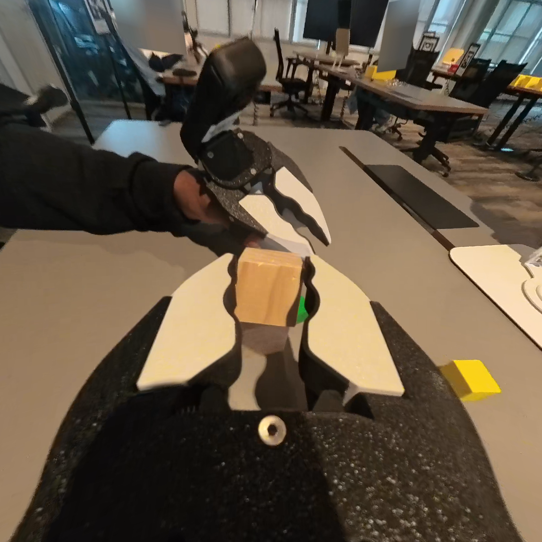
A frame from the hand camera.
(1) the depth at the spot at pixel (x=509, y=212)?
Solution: ~2.19 m
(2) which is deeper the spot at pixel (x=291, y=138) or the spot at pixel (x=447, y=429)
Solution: the spot at pixel (x=291, y=138)
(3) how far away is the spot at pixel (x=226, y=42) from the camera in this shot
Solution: ~4.33 m
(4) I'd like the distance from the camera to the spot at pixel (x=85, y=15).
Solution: ~3.22 m
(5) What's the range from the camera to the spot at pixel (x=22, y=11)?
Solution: ~2.30 m
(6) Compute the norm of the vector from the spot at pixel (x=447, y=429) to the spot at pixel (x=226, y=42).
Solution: ~6.20 m
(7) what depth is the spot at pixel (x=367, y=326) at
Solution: ~0.08 m
